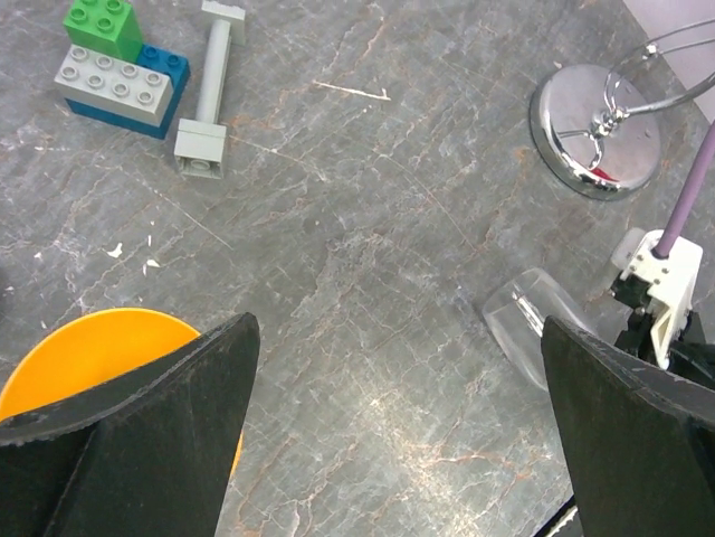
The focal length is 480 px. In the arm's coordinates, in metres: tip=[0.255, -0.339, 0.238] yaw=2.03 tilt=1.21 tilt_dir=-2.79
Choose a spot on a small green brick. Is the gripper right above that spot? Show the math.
Small green brick: pixel (99, 22)
Going straight down, the gripper lands at: (317, 386)
Offset right in the picture ≈ -0.163 m
Offset up in the picture ≈ 0.223 m
Picture right, in the arm's axes = (cos(yaw), sin(yaw)) = (cos(2.03), sin(2.03)) = (-0.443, 0.896)
Picture up, in the arm's axes = (-sin(yaw), cos(yaw)) = (-0.896, -0.443)
Move = offset right × picture right + offset up × picture up = -0.163 × (-0.443, 0.896) + 0.223 × (-0.896, -0.443) = (-0.128, -0.245) m
New position = tip + move = (0.255, -0.339) + (-0.128, -0.245) = (0.127, -0.584) m
Distance to move = √((-0.128)² + (-0.245)²) = 0.276 m
Lined up (within 0.02 m)? 0.276 ≥ 0.02, so no
